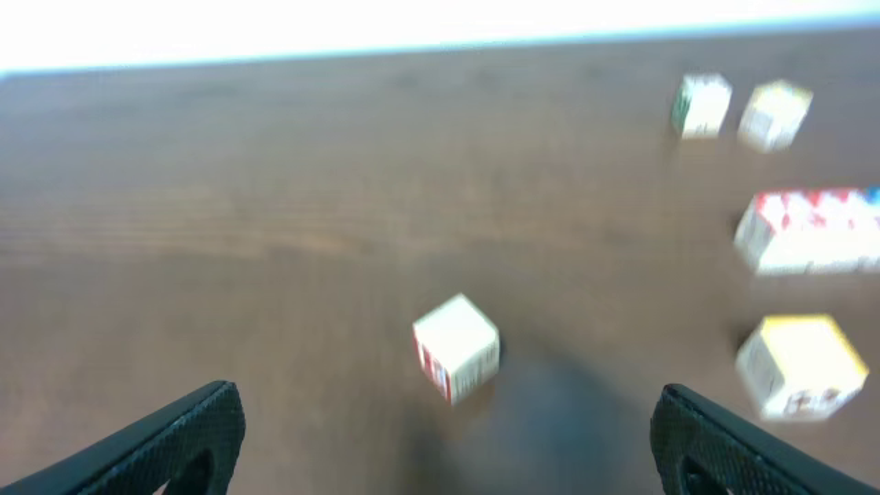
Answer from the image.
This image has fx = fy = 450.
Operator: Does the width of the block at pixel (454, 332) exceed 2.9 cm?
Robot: Yep
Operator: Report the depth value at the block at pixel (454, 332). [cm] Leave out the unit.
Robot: 21.2
